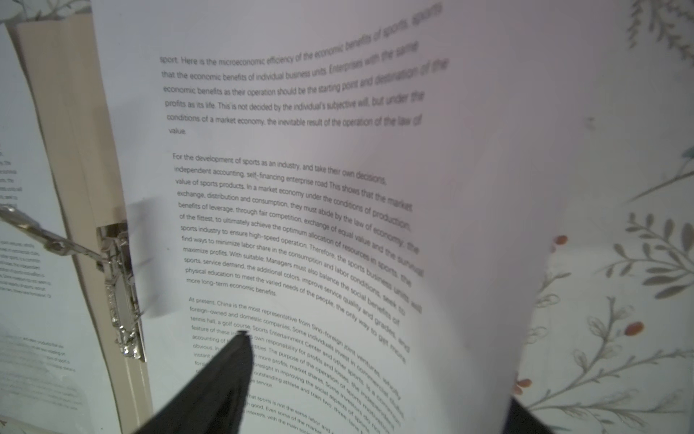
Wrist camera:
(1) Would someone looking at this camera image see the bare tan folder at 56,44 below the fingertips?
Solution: No.
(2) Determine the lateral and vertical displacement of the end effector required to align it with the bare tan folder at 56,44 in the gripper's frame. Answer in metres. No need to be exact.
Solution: Left: 0.16 m, then up: 0.10 m.
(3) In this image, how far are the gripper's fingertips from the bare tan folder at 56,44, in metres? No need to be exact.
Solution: 0.22 m.
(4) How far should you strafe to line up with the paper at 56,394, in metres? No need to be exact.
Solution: Left: 0.24 m.
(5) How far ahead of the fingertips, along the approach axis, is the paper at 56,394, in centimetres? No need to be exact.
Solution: 6 cm.
